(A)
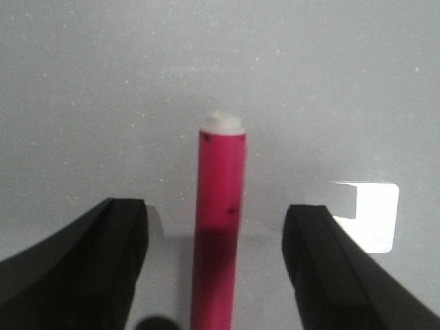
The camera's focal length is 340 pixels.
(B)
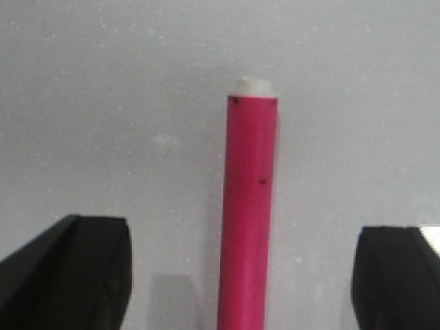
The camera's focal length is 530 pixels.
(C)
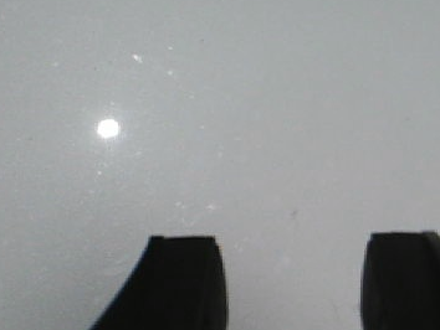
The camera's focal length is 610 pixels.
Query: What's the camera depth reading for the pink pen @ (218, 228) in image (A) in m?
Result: 0.110
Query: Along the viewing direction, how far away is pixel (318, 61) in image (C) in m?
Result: 0.415
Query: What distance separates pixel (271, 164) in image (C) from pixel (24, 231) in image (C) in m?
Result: 0.143
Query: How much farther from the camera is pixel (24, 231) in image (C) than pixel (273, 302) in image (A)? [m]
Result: 0.220
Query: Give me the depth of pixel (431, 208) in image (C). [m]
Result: 0.362
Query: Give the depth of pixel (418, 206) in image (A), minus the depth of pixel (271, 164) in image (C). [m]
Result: -0.252
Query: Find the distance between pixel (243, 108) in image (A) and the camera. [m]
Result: 0.115
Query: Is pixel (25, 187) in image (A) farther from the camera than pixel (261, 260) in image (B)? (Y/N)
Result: N
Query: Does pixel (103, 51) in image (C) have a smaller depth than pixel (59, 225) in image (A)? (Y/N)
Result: N
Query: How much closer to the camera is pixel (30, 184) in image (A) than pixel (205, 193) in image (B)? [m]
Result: 0.054
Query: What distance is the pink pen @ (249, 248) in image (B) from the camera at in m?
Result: 0.163
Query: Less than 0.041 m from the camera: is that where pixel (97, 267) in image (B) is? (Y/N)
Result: N
